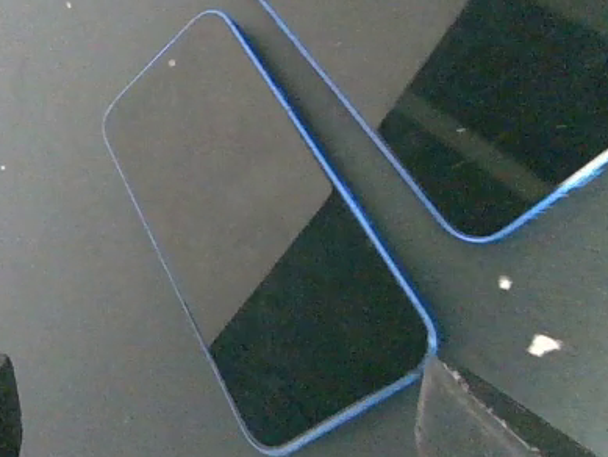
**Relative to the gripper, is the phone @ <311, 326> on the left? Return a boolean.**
false

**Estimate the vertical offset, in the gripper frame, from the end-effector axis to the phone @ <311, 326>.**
5.0 centimeters down

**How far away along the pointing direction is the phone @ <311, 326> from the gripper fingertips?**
approximately 8.2 centimeters

